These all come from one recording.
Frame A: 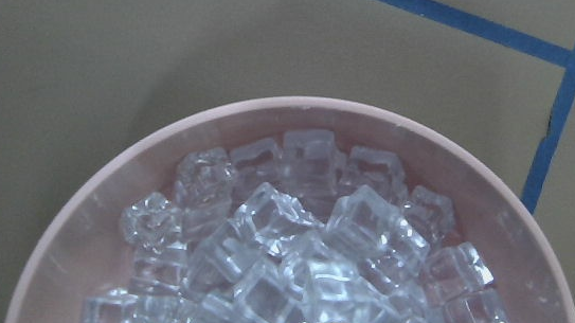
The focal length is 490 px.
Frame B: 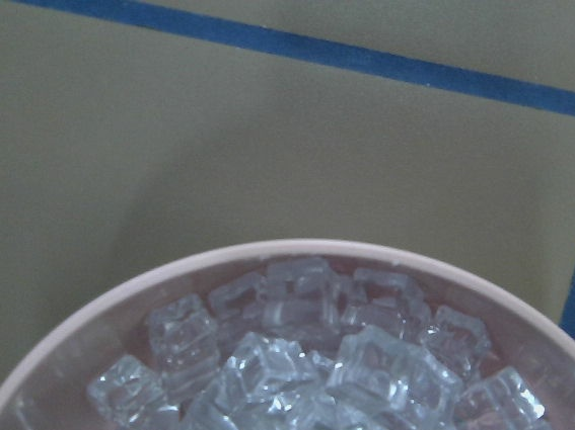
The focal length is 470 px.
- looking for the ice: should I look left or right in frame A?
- left
